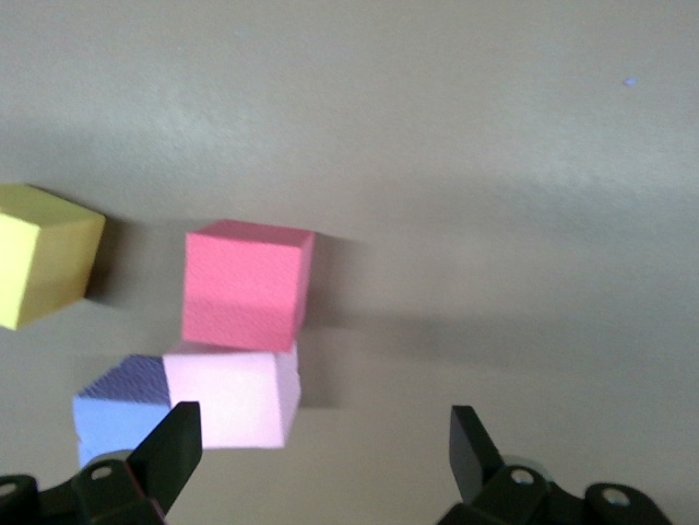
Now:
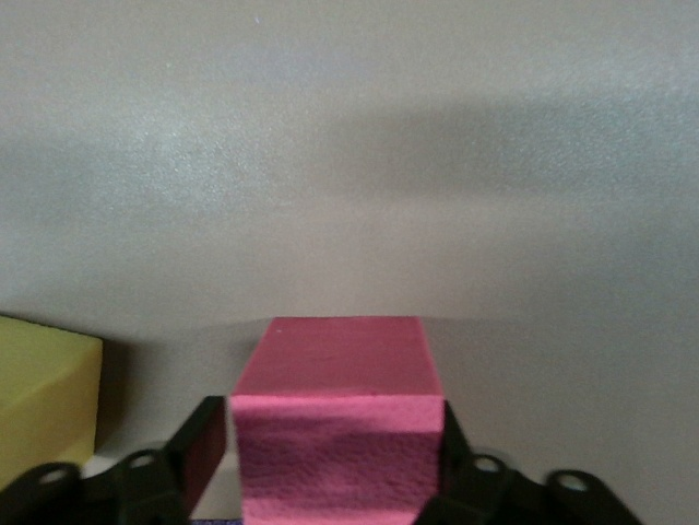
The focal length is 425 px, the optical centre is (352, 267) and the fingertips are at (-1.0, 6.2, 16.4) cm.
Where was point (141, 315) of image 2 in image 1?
[134, 204]
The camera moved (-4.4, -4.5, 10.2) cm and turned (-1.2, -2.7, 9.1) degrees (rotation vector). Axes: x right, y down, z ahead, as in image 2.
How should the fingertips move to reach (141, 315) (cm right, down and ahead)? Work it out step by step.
Same point in image 1: (134, 204)
Lens distortion: small
Without the rotation = (134, 204) rotated by (1.2, 2.7, -9.1) degrees = (150, 230)
Disparity in y = 230 - 315 = -85 px
Pixels from centre = 230 - 267 = -37 px
Depth = (focal length * move down - pixels from centre * move ahead) / disparity = (425 * (-4.5) - (-37) * 10.2) / (-85) = (-1912.5 - (-377.4)) / (-85) = -1535.1 / (-85) = 18.1 cm
Right of the camera = (x - centre x) * depth / focal length = (141 - 352) * 18.1 / 425 = -9.0 cm
Down from the camera = (y - centre y) * depth / focal length = (315 - 267) * 18.1 / 425 = 2.0 cm
From the fingertips = (right, down, depth) - fingertips = (-9.0, 2.0, 18.1) - (-1.0, 6.2, 16.4) = (-8.0, -4.2, 1.7) cm
Would the fingertips close on that exact spot? no
